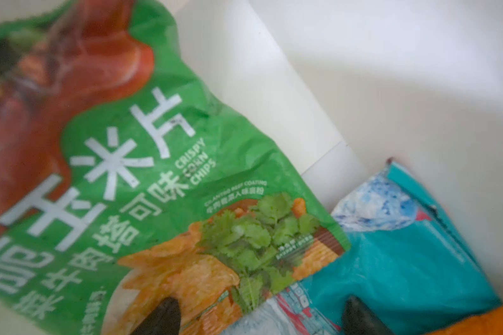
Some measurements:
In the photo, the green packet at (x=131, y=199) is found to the left of the gripper.
